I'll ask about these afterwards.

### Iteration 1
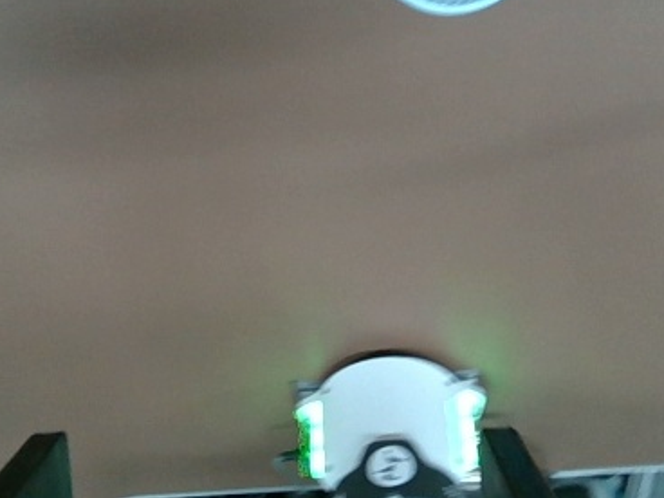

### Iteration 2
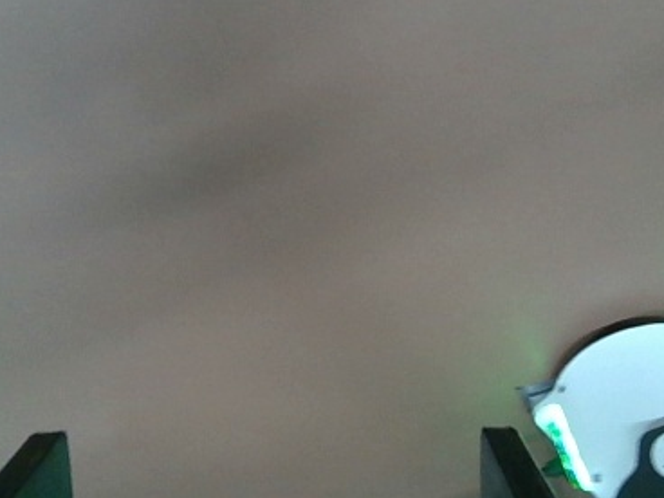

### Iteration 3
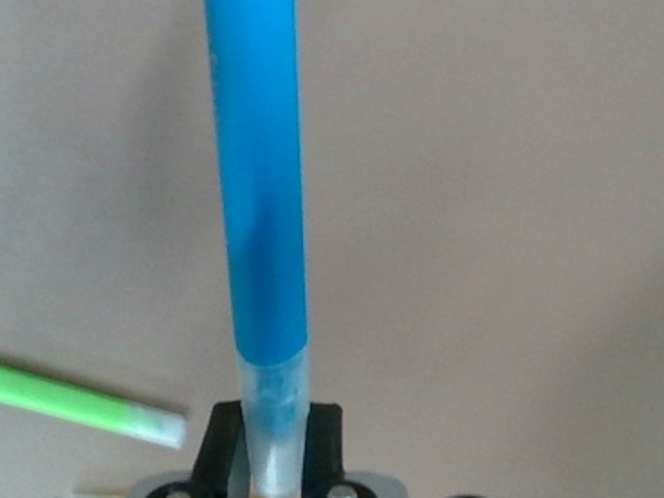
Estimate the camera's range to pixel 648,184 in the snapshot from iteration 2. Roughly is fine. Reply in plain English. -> Somewhere near 20 in.
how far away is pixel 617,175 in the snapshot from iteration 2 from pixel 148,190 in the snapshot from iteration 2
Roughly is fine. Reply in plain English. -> ~13 in
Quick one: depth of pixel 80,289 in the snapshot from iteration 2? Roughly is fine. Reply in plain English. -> Looks like 21 in.
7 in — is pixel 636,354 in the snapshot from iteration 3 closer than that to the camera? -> no
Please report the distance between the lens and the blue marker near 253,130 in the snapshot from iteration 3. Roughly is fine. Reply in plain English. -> The blue marker near 253,130 in the snapshot from iteration 3 sits about 4 in away.
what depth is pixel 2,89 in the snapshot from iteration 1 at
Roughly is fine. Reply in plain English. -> Pixel 2,89 in the snapshot from iteration 1 sits about 20 in away.
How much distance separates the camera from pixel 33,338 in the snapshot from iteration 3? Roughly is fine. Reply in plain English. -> Maybe 14 in.
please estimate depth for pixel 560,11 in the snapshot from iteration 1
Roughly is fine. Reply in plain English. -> The camera is 18 in from pixel 560,11 in the snapshot from iteration 1.
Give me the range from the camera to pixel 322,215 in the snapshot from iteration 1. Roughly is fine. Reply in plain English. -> Close to 23 in.
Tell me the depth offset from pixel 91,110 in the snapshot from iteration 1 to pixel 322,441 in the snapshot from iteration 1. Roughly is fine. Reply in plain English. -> Pixel 322,441 in the snapshot from iteration 1 sits 7 in further back.
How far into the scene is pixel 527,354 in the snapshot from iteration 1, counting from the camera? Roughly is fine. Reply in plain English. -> Estimated at 28 in.
